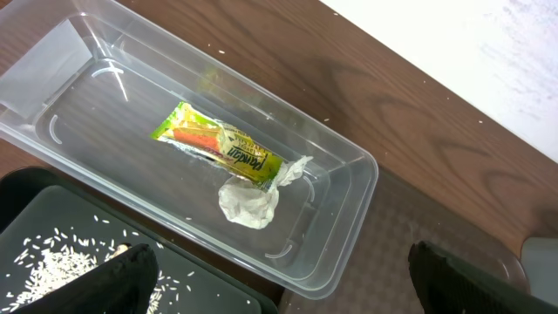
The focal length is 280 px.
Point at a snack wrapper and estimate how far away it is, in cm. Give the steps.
Position in the image: (200, 134)
Opposite edges: (167, 119), (278, 171)
Apparent size = √((278 − 167)² + (171 − 119)²) = 123 px
Real size ≈ 13.4 cm
Depth = focal length × real size ÷ apparent size = 280 × 13.4 ÷ 123 = 30.5 cm
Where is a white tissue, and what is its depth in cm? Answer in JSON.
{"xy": [248, 204], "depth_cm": 28.6}
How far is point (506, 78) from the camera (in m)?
0.39
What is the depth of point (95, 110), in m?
0.30
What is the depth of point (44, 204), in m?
0.27
